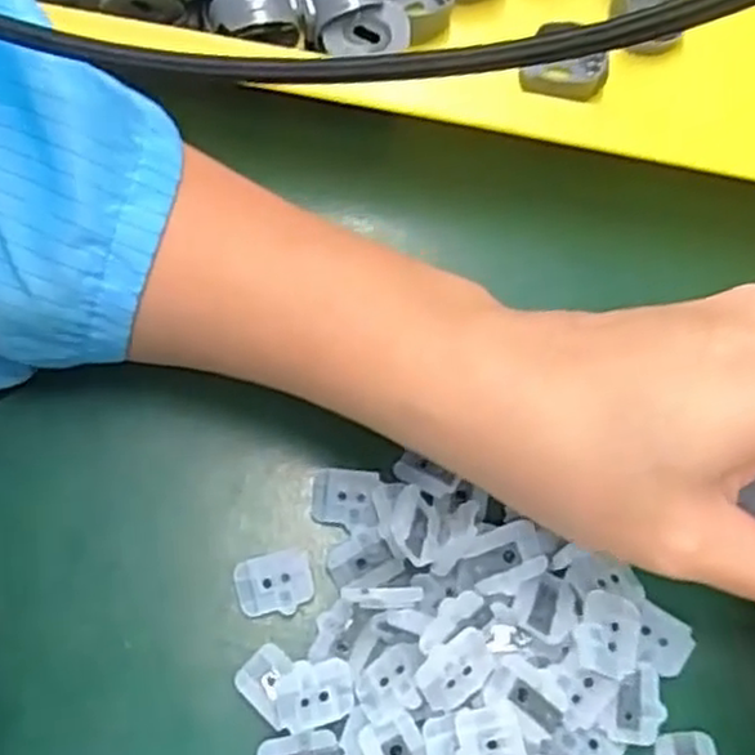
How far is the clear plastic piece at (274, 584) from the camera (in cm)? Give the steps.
Edges: (233, 584), (314, 584)
Real size ≈ 2.3 cm
Apparent size = 314 - 233 = 81 px
Focal length ≈ 880 px
Depth = focal length × real size / apparent size = 880 × 2.3 / 81 = 25.0 cm
